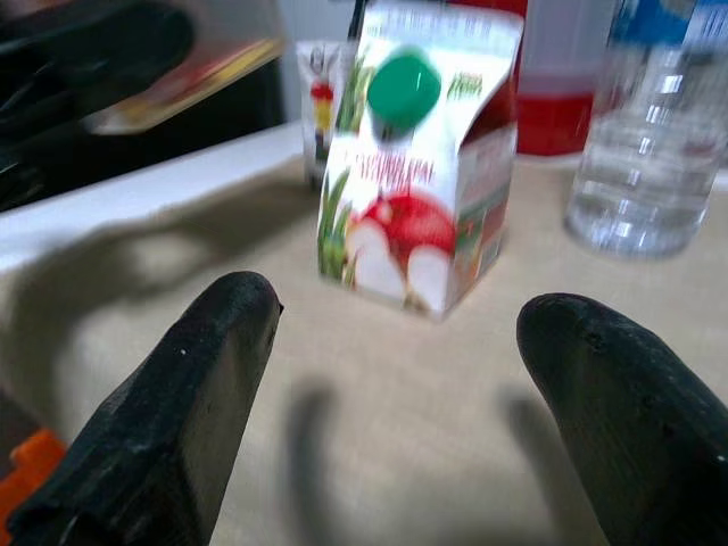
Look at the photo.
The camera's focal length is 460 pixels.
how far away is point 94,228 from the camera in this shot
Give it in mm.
around 285 mm
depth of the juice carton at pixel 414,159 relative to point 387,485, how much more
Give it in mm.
around 48 mm
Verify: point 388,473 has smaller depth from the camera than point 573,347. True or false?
false
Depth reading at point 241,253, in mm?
around 248 mm
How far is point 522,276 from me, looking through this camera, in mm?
around 221 mm
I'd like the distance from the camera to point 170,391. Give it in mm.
around 60 mm
